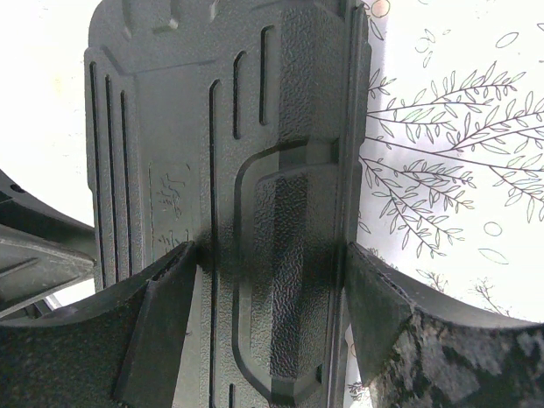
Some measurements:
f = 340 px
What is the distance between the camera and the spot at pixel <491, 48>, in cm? Approximately 12.9 cm.
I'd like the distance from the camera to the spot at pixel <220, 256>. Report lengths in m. Approximately 0.137 m.
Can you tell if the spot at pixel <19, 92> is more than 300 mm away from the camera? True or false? True.
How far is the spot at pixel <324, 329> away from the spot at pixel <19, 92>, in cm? Approximately 43.1 cm.
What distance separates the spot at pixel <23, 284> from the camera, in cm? Approximately 21.3 cm.
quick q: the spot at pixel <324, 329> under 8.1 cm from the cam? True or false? False.
